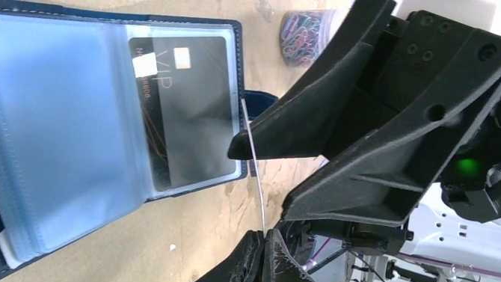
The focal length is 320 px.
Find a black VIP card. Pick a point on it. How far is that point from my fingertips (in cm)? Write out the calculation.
Where the fingertips would meet: at (264, 237), depth: about 14.8 cm
Black VIP card: at (180, 63), depth: about 17.7 cm
Forward = object depth - fingertip depth = 17.7 - 14.8 = 2.9 cm
Right of the fingertips: about -4.8 cm
Down from the fingertips: about -9.1 cm
Distance = sqrt(forward^2 + right^2 + down^2) = sqrt(2.9^2 + (-4.8)^2 + (-9.1)^2) = 10.7 cm
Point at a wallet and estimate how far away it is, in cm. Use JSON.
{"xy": [101, 93], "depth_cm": 14.9}
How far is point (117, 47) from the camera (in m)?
0.15
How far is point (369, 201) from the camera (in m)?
0.17
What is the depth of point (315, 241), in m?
0.53
